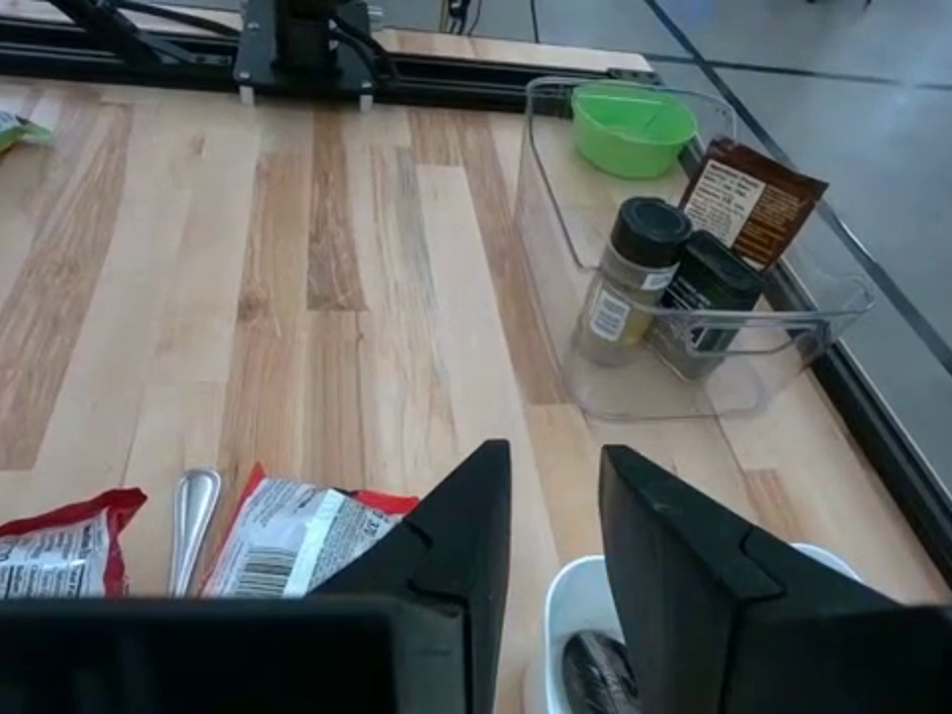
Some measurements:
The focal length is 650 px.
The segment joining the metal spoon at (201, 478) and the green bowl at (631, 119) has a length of nineteen inches.
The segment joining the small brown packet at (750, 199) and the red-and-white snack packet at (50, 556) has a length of seventeen inches.
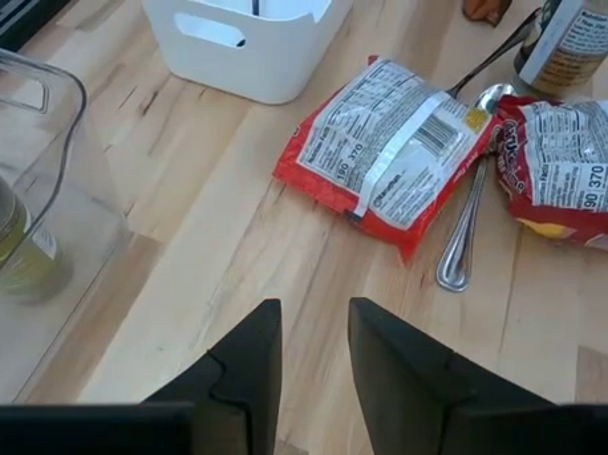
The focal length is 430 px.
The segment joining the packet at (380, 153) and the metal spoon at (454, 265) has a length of three inches.
